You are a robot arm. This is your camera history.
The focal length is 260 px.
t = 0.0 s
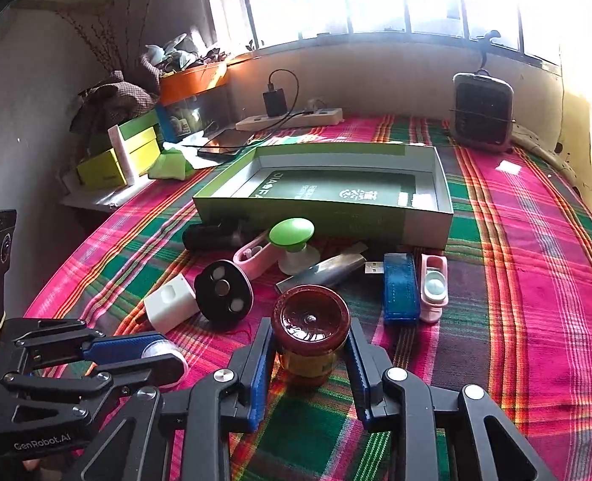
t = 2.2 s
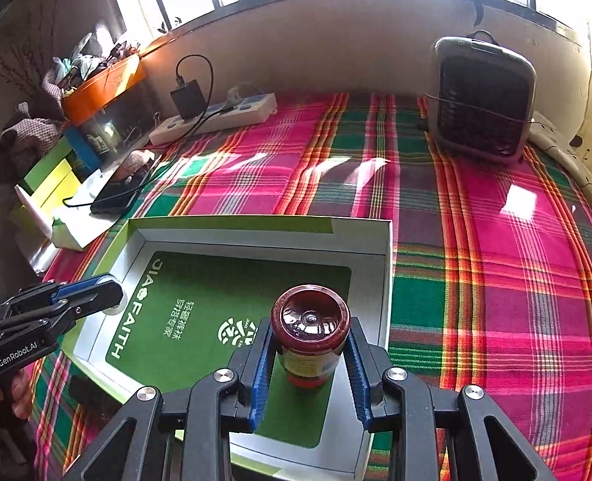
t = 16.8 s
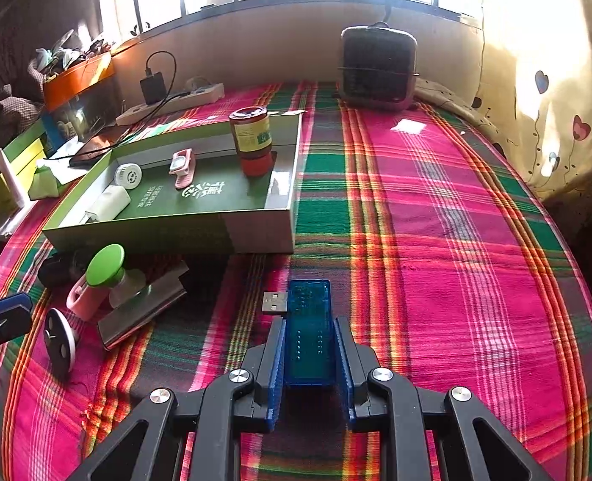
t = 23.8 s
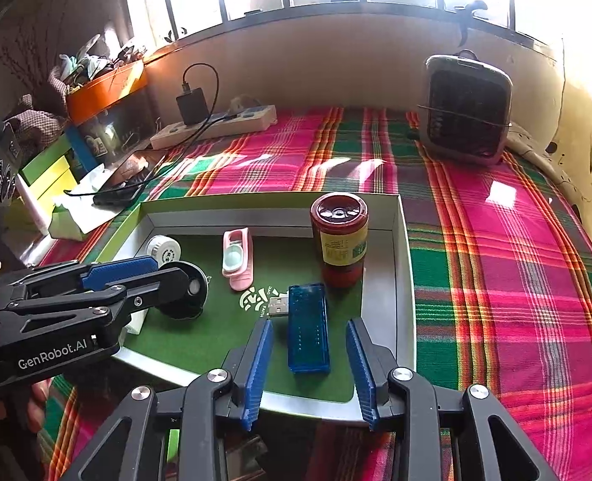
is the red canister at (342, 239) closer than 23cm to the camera Yep.
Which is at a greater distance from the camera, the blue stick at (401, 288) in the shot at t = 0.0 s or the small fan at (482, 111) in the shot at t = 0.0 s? small fan
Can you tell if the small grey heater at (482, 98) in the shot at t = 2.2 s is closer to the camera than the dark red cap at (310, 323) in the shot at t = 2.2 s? Nope.
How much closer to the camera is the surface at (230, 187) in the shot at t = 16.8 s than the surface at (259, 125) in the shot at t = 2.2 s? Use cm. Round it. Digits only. 15
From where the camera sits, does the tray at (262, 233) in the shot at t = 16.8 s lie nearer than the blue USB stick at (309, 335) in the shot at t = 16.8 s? Nope.
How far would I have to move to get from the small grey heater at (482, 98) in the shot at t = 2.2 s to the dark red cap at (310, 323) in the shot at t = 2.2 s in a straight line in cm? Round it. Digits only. 26
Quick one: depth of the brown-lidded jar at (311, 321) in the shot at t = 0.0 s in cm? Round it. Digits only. 10
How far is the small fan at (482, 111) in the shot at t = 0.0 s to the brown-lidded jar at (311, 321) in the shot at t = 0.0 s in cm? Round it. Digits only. 44
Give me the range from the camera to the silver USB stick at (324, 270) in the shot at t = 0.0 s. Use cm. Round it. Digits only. 18
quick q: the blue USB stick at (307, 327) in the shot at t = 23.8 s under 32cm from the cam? Yep.
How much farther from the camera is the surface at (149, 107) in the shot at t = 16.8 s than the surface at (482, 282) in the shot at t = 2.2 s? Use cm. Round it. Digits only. 29
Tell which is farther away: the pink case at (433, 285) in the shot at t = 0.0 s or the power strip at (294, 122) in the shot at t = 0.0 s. power strip
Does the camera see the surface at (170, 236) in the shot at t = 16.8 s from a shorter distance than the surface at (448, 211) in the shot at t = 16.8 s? Yep.
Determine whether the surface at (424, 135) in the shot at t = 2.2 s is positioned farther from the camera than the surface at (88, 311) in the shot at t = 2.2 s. Yep.
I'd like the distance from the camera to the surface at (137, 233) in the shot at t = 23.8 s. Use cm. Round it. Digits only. 23
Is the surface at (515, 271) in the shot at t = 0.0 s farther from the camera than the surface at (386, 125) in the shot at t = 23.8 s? Nope.
